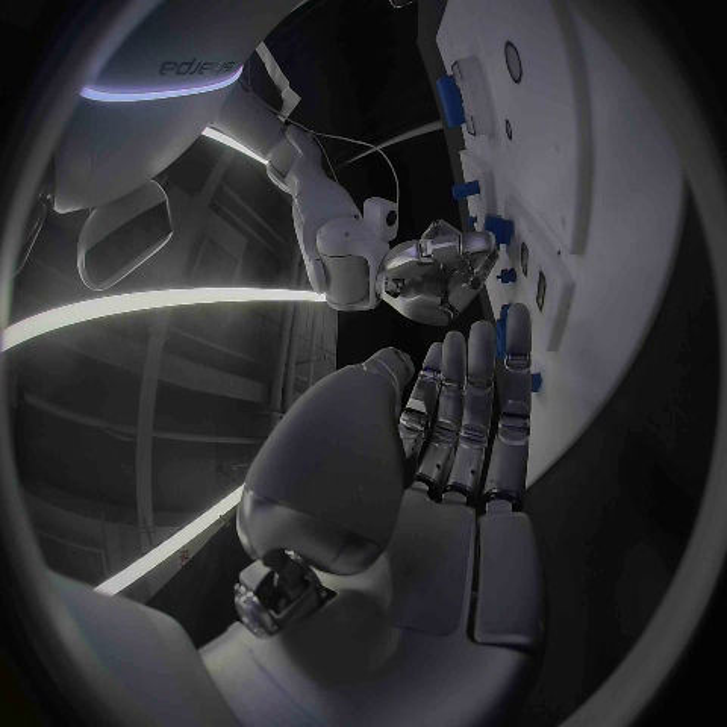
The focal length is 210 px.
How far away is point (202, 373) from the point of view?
1398 millimetres

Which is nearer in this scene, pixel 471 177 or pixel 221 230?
pixel 471 177

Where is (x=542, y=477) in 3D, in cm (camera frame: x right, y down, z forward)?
(18.8, 9.9, 16.0)

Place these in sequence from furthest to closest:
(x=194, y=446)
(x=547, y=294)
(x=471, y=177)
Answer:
(x=194, y=446) → (x=471, y=177) → (x=547, y=294)

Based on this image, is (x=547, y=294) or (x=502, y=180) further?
(x=502, y=180)

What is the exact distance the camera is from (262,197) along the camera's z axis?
2248 mm

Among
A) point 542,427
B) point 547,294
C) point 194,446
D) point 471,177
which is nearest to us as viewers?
point 547,294

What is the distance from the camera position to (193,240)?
158.9 cm

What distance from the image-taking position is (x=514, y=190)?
0.13 m

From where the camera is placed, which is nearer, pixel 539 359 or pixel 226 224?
pixel 539 359

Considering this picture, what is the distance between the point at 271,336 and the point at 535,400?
2.49 metres

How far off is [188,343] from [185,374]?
37.8 centimetres

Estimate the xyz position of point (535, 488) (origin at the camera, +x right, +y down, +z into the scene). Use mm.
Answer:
(193, 116, 173)

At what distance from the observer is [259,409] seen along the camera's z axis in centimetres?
207.9

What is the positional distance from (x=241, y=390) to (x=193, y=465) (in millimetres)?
815

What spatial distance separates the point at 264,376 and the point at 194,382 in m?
0.87

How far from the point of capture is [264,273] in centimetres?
232.5

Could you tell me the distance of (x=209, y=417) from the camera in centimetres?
164.5

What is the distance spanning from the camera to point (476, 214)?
0.29 m

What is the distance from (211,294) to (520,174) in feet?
5.42

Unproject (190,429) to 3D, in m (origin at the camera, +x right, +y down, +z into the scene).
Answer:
(-1.665, 0.498, 1.470)

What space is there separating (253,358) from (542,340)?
7.918 ft

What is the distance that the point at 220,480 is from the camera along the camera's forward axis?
167.6 centimetres
